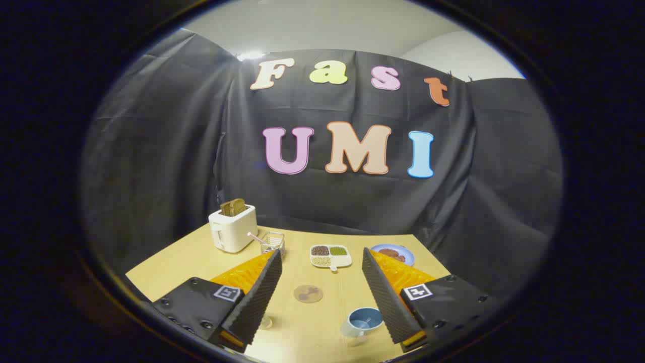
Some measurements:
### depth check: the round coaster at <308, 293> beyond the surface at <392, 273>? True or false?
true

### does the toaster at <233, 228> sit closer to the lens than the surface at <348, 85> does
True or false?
true

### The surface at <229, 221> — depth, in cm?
50.3cm

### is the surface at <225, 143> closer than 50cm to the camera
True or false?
false

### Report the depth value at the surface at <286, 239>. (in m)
0.674m

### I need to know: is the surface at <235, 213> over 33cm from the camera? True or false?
true

